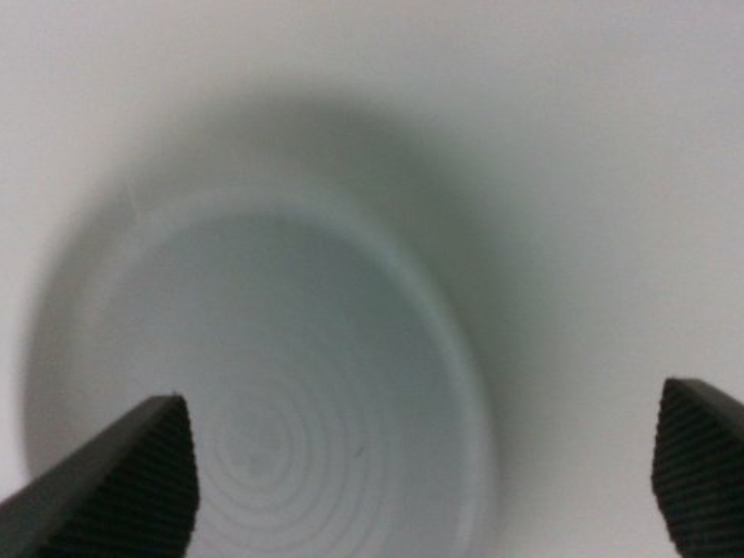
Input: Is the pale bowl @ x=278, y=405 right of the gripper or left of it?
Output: left
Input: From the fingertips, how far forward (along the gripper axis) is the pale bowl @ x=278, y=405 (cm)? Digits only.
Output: 10.5
